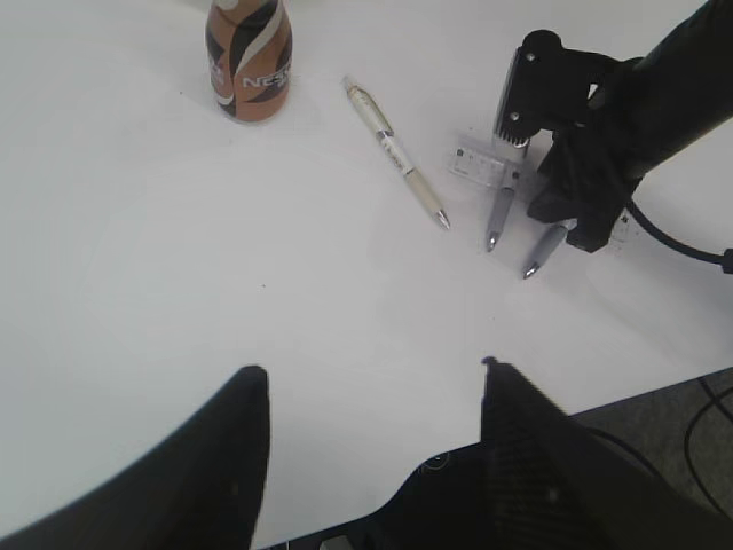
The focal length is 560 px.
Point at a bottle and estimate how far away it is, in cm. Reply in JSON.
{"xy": [247, 31], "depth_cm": 34.1}
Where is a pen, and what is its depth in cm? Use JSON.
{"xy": [362, 102], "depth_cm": 45.6}
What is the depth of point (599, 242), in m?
0.388
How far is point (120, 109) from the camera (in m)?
0.424
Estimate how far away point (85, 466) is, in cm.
36.5
